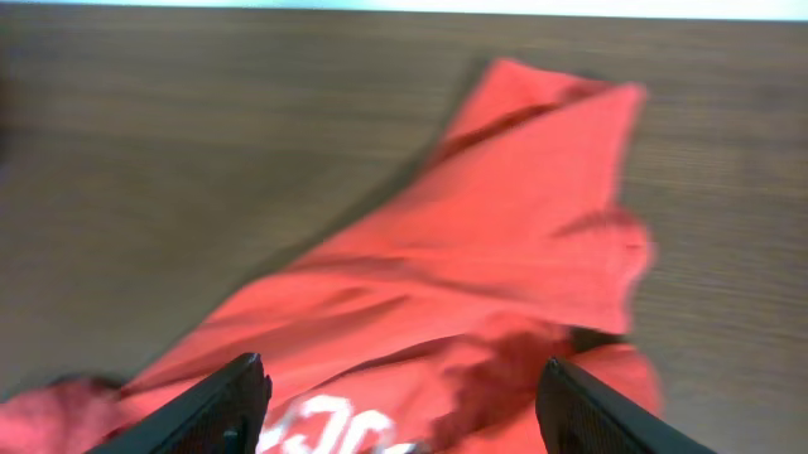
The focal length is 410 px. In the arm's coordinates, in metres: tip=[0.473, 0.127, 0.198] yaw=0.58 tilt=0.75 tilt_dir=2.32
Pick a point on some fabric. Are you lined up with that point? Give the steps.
Fabric: at (405, 329)
Where the gripper would land if it went straight down: (444, 364)
Offset right in the picture ≈ -0.026 m
Offset up in the picture ≈ 0.022 m
Picture right, in the arm's axes = (cos(yaw), sin(yaw)) = (cos(0.58), sin(0.58)) = (0.836, 0.548)
Picture up, in the arm's axes = (-sin(yaw), cos(yaw)) = (-0.548, 0.836)
Move = offset right * picture right + offset up * picture up = -0.026 * (0.836, 0.548) + 0.022 * (-0.548, 0.836) = (-0.034, 0.004) m
Target = tip + move = (0.473, 0.127) + (-0.034, 0.004) = (0.439, 0.131) m
Length of the move = sqrt((-0.034)^2 + 0.004^2) = 0.034 m
Lined up (within 0.02 m)? 0.034 >= 0.02, so no
